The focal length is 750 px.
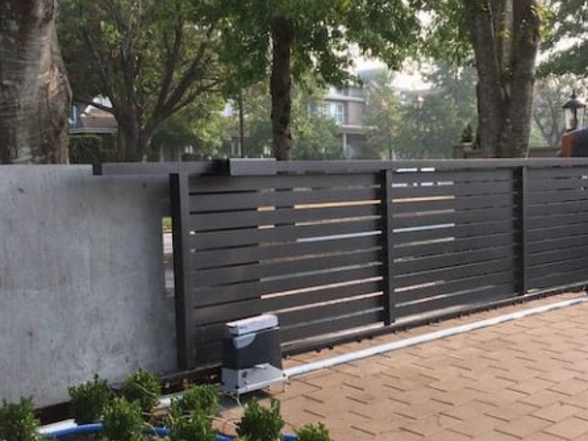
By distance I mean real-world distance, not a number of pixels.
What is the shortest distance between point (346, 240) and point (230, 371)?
162cm

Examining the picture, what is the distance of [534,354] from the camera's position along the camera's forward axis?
18.1 ft

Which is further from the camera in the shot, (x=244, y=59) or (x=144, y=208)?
(x=244, y=59)

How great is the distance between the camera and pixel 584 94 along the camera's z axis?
59356mm

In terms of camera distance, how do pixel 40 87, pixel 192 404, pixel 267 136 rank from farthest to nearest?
pixel 267 136, pixel 40 87, pixel 192 404

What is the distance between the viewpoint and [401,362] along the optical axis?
536 centimetres

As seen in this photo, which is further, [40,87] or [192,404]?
[40,87]

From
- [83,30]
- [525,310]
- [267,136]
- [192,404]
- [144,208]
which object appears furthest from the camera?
[267,136]

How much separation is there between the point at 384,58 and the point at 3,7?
480 inches

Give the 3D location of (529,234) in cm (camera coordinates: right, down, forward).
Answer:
(230, 14, 735)

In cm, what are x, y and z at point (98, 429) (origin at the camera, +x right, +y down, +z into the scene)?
(-96, 103, 364)

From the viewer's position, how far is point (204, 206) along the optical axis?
4670mm

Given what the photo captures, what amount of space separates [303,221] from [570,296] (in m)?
3.84

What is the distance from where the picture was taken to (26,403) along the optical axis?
3452 mm

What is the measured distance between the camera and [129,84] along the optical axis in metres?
25.8

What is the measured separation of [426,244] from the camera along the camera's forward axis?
249 inches

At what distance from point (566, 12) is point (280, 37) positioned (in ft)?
57.5

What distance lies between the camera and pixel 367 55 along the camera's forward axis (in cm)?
1682

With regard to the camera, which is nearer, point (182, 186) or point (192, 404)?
point (192, 404)

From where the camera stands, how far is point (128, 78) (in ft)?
83.8

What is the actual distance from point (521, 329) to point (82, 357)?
385 centimetres

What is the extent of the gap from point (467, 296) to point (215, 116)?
1122 inches

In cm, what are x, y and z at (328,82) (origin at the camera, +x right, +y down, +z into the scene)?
(79, -319, 1763)
